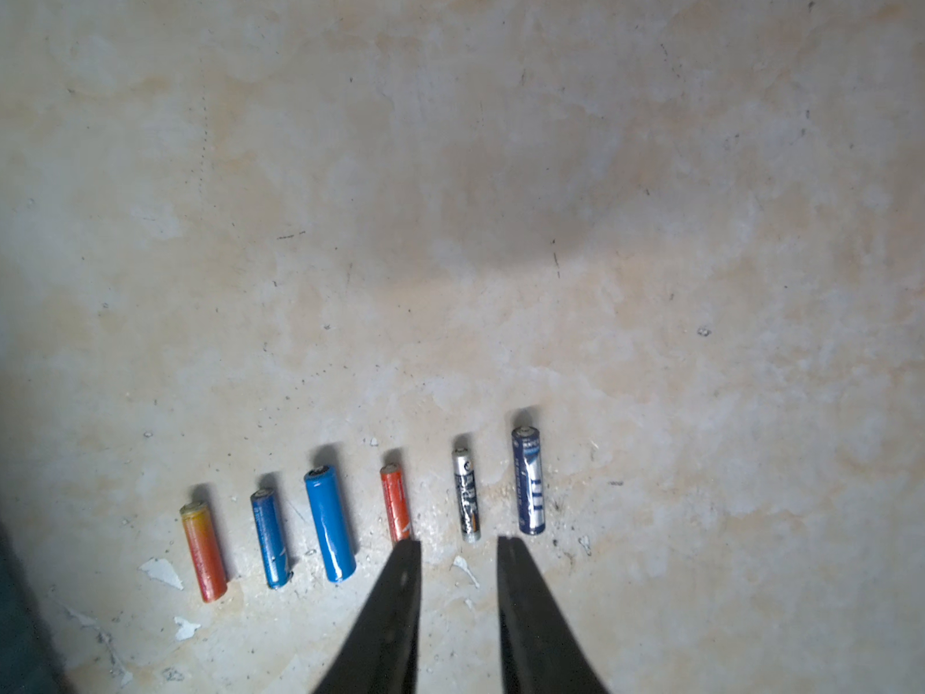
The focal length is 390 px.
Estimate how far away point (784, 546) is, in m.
0.220
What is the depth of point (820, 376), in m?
0.212
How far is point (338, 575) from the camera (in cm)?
18.1
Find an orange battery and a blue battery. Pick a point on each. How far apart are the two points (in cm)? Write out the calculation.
Orange battery: pixel (194, 512), depth ≈ 17.5 cm
Blue battery: pixel (321, 480), depth ≈ 17.6 cm
Difference in the image plane ≈ 5.8 cm
Depth difference = 17.6 − 17.5 = 0.1 cm
Distance = √(difference in the image plane² + depth difference²) = √(5.8² + 0.1²) = 5.8 cm
